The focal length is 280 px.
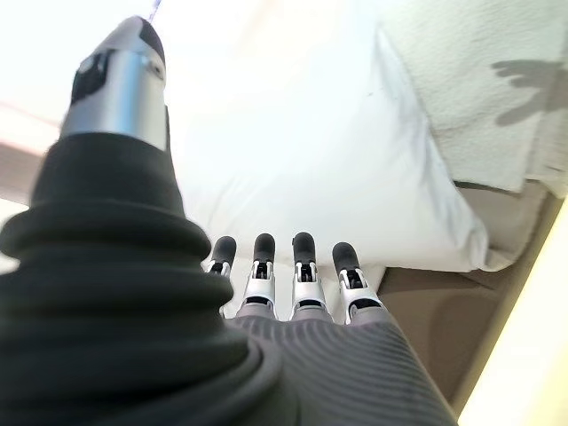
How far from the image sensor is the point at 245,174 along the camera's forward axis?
2.052 ft

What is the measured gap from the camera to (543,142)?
0.41 metres

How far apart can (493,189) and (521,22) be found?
0.25m

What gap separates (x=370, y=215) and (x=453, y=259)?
0.12 m

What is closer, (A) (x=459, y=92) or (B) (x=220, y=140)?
(A) (x=459, y=92)

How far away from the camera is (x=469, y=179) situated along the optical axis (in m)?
0.44

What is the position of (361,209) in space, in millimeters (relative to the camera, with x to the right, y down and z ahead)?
(148, 20, 424)

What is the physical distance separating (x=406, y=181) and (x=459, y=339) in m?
0.25

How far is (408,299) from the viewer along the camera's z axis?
0.48m

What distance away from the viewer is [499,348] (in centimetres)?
41.7

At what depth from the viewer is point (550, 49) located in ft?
1.31

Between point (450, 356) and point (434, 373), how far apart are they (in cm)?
3.6

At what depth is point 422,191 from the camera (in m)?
0.39

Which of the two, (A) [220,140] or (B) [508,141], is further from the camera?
(A) [220,140]

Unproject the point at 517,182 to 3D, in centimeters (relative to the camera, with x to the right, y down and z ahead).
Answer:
(36.5, -2.1, 41.2)

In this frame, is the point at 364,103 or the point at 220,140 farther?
the point at 220,140

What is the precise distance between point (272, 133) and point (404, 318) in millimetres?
424

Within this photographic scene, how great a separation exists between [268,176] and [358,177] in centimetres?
19.3

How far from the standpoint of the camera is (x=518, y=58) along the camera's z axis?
418 mm

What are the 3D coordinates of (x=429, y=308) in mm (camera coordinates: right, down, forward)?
(266, 181, 460)

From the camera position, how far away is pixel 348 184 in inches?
17.45
